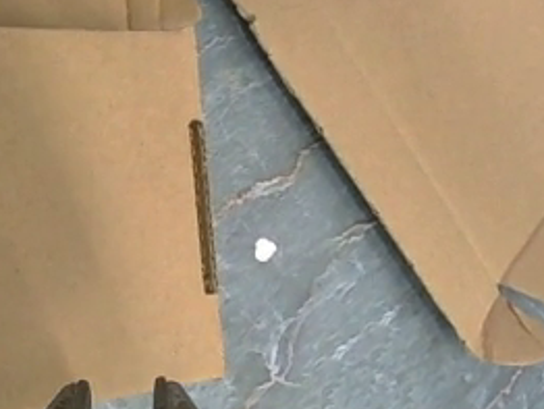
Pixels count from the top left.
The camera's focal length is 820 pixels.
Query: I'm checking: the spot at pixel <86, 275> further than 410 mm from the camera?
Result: no
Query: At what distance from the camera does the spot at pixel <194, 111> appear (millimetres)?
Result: 187
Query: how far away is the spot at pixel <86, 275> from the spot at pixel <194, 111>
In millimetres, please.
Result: 46
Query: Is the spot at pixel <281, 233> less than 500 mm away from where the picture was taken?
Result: yes
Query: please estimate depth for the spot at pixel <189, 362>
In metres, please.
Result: 0.182
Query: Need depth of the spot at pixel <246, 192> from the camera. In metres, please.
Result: 0.229
